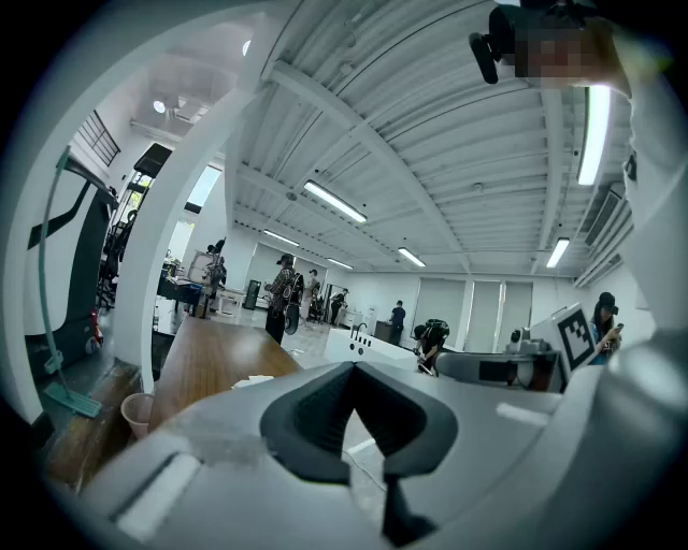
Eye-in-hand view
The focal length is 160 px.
The spot at pixel column 216, row 287 or the spot at pixel column 458, row 271, which one's closer? spot at pixel column 216, row 287
The spot at pixel column 314, row 153 or the spot at pixel column 315, row 353, which one's closer? spot at pixel column 314, row 153
The spot at pixel column 333, row 321 or the spot at pixel column 312, row 362, which one's closer? spot at pixel column 312, row 362
How far off is the spot at pixel column 484, row 338 from whoever took this picture, in m? 3.51
How distant is the spot at pixel column 484, row 338 from the spot at pixel column 312, row 362, in m? 4.38
